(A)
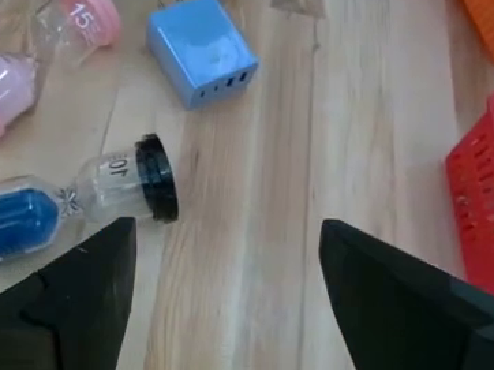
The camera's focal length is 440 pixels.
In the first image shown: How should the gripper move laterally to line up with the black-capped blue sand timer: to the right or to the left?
left
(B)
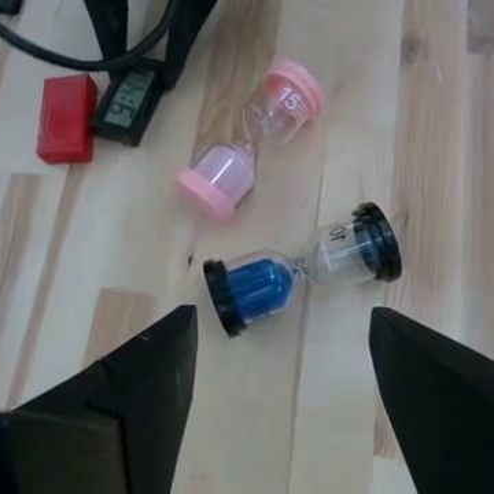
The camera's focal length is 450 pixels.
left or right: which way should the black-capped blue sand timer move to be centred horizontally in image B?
left
